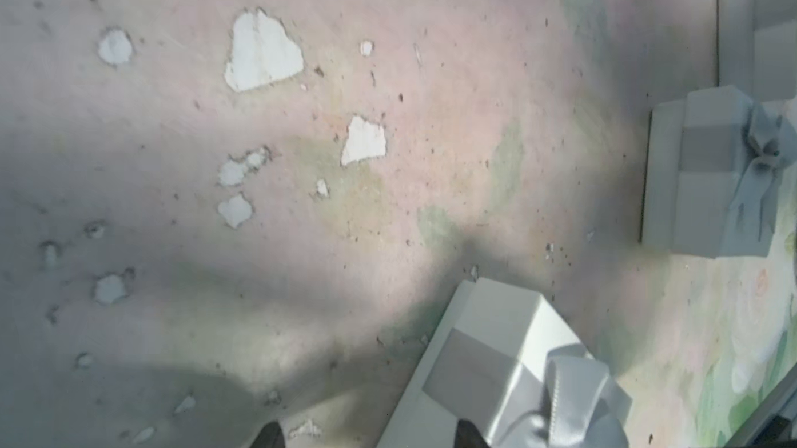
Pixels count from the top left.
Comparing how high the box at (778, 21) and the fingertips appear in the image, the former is higher.
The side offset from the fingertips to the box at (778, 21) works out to 23 centimetres right.
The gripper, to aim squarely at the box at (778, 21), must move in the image up.
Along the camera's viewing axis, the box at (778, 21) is 21 centimetres out.
